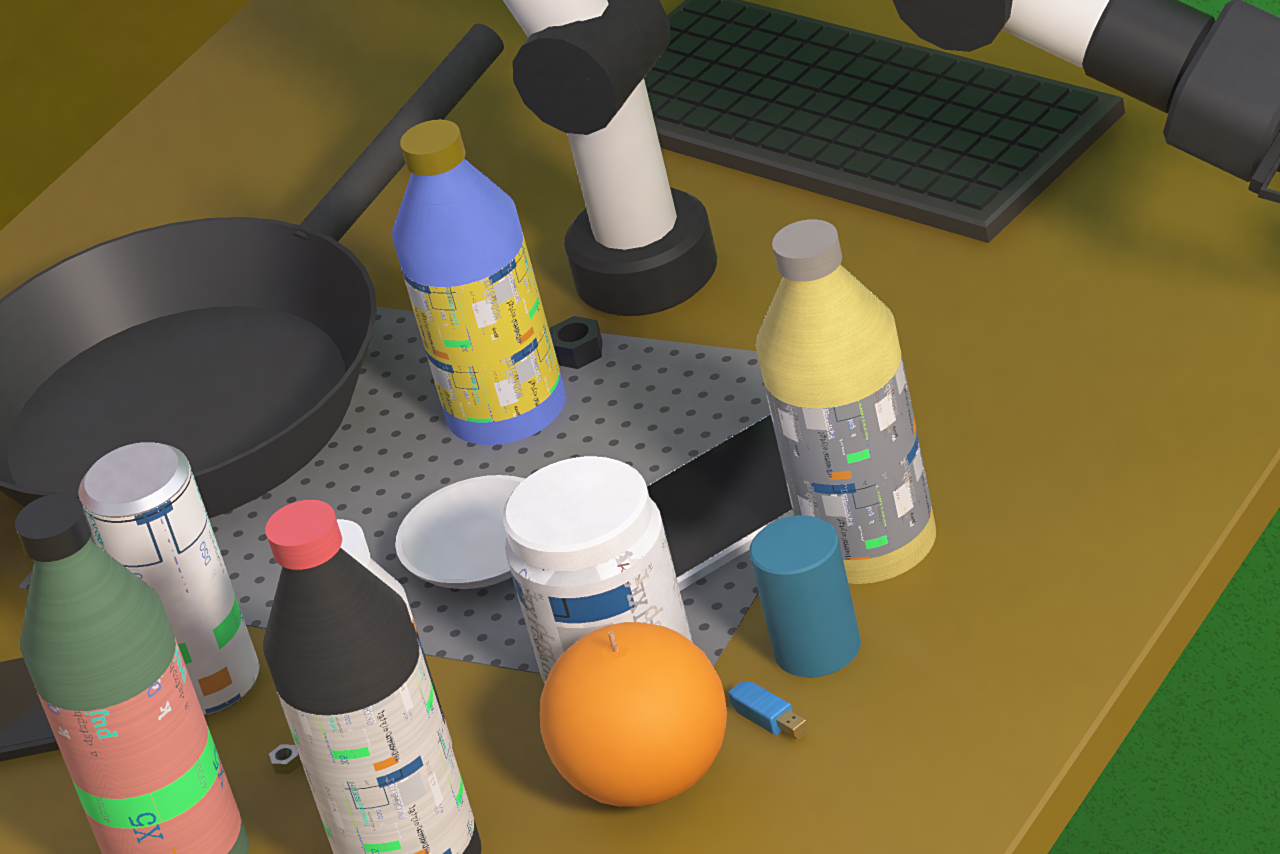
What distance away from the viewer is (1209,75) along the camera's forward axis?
173.5cm

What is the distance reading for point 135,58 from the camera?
3796 millimetres

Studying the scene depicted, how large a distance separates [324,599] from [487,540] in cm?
28.5

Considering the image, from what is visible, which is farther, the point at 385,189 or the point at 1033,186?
the point at 385,189

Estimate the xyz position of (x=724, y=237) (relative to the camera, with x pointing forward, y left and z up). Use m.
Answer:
(2.030, -0.046, 0.103)

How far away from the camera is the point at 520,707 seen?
175.9cm

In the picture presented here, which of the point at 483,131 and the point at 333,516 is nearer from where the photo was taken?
the point at 333,516

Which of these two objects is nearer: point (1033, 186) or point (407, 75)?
point (1033, 186)

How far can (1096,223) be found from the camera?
6.465 feet

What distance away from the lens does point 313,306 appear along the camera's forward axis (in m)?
2.034

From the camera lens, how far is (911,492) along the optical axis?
5.778 feet

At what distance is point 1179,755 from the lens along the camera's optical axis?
2500 mm

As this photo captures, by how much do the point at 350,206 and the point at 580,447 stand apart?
23.0 centimetres

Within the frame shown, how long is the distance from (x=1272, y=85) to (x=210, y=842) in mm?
598

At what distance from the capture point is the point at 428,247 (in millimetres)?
1853

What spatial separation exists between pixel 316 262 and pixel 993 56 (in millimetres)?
403

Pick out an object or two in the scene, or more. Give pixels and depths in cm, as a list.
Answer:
- bowl [459,534]: 186.3 cm
- plug [766,710]: 170.5 cm

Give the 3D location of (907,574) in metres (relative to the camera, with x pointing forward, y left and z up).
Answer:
(1.778, -0.127, -0.070)
